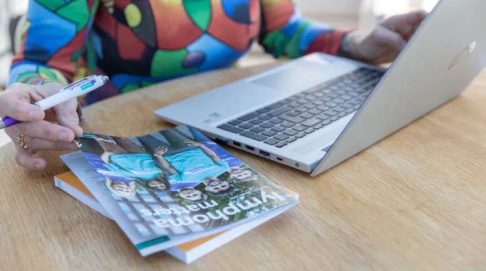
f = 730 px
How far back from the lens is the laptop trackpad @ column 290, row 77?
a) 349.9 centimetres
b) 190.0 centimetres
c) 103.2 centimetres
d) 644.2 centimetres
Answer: c
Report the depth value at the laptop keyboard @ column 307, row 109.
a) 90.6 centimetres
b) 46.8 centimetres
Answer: a
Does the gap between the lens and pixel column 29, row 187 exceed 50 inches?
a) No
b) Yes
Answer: a
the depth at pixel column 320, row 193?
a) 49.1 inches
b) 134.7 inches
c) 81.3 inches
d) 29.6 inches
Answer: d
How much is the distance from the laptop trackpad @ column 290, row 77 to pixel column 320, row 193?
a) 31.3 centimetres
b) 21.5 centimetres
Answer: a
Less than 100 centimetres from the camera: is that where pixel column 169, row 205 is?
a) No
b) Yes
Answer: b
